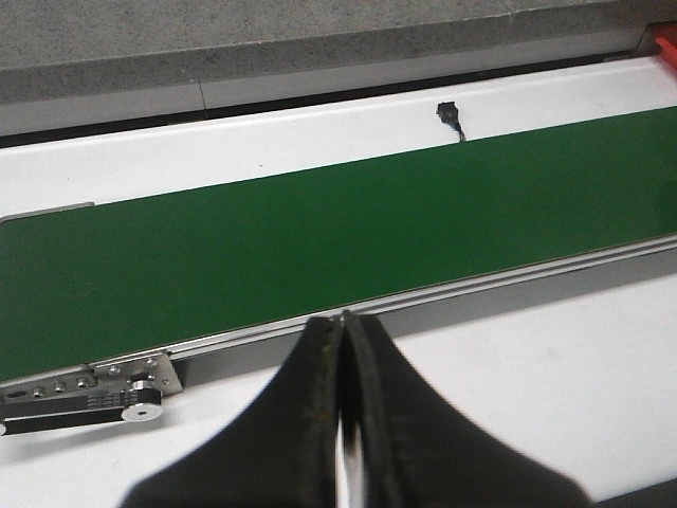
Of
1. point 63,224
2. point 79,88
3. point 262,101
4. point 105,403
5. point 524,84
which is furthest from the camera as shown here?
point 524,84

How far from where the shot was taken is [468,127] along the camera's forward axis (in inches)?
24.57

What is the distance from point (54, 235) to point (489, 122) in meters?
0.48

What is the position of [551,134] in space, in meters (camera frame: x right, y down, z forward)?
(0.207, -0.093, 0.509)

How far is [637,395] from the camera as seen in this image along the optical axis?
0.41 metres

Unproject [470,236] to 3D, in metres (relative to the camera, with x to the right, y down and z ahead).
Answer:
(0.108, 0.005, 0.428)

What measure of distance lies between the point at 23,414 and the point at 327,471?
1.154 feet

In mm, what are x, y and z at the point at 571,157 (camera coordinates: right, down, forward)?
(218, -69, 489)

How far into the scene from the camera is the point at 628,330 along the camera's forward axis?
45.2cm

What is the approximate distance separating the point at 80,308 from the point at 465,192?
12.79 inches

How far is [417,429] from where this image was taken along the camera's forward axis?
7.2cm

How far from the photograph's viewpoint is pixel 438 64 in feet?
2.13

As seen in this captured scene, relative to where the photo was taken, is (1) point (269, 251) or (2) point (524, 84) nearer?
(1) point (269, 251)

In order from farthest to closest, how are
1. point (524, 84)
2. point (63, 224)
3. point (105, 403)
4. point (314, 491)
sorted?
point (524, 84), point (63, 224), point (105, 403), point (314, 491)

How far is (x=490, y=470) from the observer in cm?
6.2

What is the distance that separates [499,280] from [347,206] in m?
0.14

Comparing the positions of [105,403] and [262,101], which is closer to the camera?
[105,403]

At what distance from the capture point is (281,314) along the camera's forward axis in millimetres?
382

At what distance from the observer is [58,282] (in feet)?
1.31

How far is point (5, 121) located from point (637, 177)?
64.9 cm

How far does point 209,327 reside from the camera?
1.230 feet

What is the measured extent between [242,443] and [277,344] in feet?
1.26

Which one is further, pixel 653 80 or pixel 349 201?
pixel 653 80
